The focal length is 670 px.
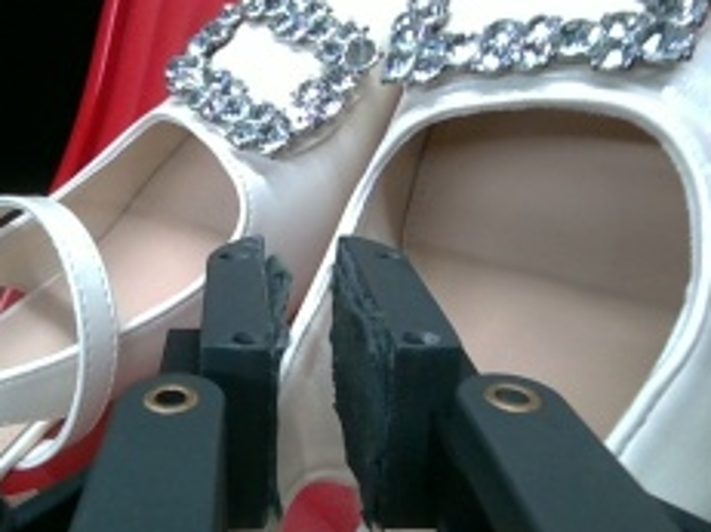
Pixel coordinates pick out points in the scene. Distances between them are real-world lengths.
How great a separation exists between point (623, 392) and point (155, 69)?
196 millimetres

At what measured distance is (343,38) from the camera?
158mm

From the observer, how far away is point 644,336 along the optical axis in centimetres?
13.6

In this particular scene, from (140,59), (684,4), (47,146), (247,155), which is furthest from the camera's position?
(47,146)

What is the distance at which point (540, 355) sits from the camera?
6.02 inches

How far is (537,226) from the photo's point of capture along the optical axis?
161 millimetres

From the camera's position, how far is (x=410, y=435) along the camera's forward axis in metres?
0.082

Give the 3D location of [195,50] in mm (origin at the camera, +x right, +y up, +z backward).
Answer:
(-43, 58, -174)

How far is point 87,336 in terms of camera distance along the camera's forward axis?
0.138 metres

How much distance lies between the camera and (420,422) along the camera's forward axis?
8.2 cm

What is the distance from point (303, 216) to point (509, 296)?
5.1 cm

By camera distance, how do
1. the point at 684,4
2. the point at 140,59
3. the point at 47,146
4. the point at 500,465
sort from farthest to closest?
the point at 47,146
the point at 140,59
the point at 684,4
the point at 500,465

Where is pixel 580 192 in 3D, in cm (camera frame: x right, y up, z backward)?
(4.8, 1.6, -15.7)

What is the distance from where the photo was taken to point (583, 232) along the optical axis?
6.19 inches

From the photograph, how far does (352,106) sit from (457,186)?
32 millimetres

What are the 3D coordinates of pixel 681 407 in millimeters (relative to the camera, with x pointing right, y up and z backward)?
(40, -17, -90)

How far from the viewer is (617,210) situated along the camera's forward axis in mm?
154

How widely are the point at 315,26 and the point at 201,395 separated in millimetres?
116

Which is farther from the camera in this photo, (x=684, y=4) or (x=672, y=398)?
(x=684, y=4)

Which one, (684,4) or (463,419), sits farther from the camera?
(684,4)

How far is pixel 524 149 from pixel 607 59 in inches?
1.66

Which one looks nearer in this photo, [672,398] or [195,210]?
[672,398]

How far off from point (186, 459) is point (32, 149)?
3.934 feet
